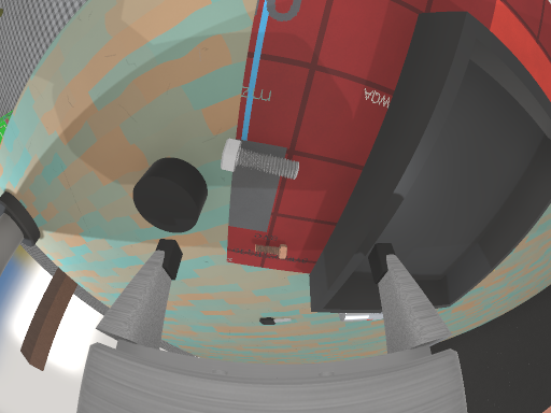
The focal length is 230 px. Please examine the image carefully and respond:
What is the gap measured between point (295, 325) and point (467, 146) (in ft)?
0.944

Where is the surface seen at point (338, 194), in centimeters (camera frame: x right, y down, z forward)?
(3.8, -0.8, 13.4)

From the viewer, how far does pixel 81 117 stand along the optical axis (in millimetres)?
100

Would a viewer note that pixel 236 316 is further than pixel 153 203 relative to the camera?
Yes

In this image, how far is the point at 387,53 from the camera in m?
0.079

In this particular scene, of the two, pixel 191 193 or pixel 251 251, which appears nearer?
pixel 191 193

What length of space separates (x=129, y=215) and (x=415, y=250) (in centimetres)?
23.8

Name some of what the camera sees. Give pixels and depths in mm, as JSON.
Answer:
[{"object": "tray", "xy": [457, 177], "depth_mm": 116}, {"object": "cap", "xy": [171, 195], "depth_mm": 113}, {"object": "key", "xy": [272, 321], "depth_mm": 265}, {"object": "bolt", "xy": [259, 161], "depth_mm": 109}]

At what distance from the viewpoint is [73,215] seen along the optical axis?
162mm

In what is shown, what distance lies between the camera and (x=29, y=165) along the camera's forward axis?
0.121 m

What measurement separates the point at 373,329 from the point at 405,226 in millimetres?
257

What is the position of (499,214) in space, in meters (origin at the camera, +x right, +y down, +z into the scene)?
(0.205, 0.007, 0.134)

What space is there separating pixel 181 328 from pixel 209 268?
0.244m

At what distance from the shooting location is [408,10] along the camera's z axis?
62mm

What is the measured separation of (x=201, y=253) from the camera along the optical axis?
18.0 centimetres

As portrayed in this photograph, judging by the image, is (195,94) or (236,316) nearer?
(195,94)

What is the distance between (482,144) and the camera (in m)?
0.097

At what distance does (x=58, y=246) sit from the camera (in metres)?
0.207
